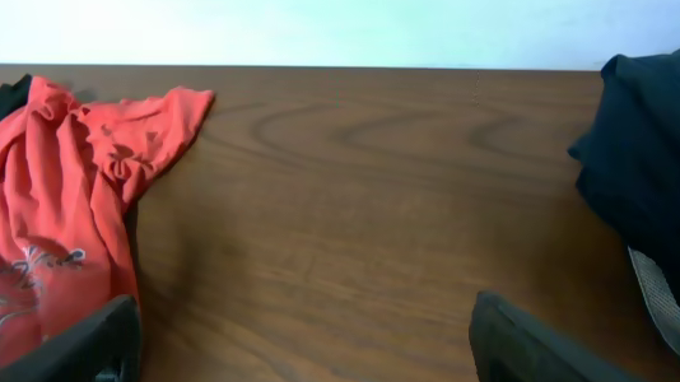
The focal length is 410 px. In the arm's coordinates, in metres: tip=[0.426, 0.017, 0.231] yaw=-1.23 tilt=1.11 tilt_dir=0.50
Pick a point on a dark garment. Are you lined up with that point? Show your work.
Dark garment: at (650, 164)
Spot straight below the gripper: below the image
Gap right in the image ≈ 0.172 m
Gap up in the image ≈ 0.130 m
Image right, in the arm's axes = (cos(yaw), sin(yaw)) = (cos(-1.23), sin(-1.23)) = (0.334, -0.942)
Image up, in the arm's axes = (-sin(yaw), cos(yaw)) = (0.942, 0.334)
Move = gap right × image right + gap up × image up = 0.172 × (0.334, -0.942) + 0.130 × (0.942, 0.334) = (0.180, -0.119) m
Goal = tip + move = (0.426, 0.017) + (0.180, -0.119) = (0.606, -0.102) m
Length of the move = √(0.180² + (-0.119)²) = 0.216 m
Lined up (within 0.02 m)? 0.216 ≥ 0.02, so no
